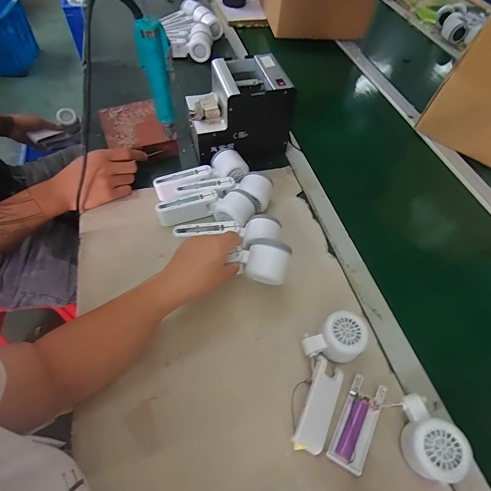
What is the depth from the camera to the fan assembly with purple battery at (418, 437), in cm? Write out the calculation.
Opposite edges: (339, 418), (472, 463)
Actual size parallel to the image plane ≈ 15.8 cm
Size in pixels = √((472 − 339)² + (463 − 418)²) = 140 px
Focal length ≈ 310 px
Depth = focal length × actual size ÷ size in pixels = 310 × 15.8 ÷ 140 = 35.0 cm
